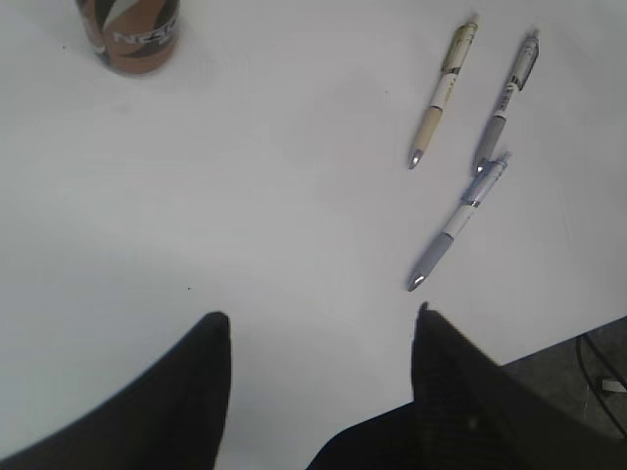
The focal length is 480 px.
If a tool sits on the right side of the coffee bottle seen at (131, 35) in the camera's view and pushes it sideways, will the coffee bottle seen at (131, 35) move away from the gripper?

yes

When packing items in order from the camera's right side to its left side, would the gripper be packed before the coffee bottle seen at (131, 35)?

yes

